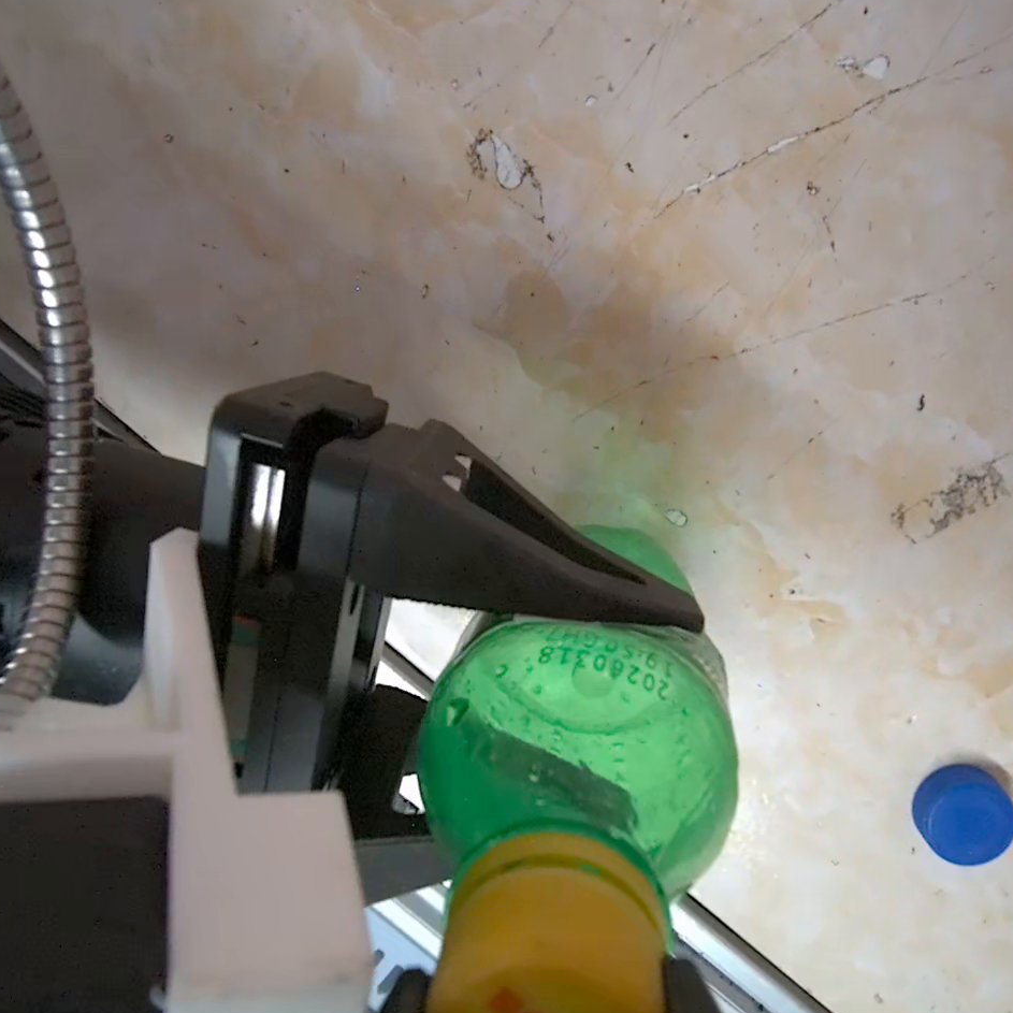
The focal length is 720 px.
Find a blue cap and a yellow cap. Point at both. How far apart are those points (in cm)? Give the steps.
Blue cap: pixel (966, 819), depth ≈ 26.0 cm
Yellow cap: pixel (544, 1002), depth ≈ 7.9 cm
Gap across the image ≈ 15.4 cm
Depth gap = 26.0 - 7.9 = 18.1 cm
Distance = √(gap across the image² + depth gap²) = √(15.4² + 18.1²) = 23.8 cm
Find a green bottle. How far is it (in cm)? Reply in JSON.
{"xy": [579, 765], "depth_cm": 12.5}
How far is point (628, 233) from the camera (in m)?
0.242
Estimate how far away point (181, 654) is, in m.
0.103
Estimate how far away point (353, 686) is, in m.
0.164
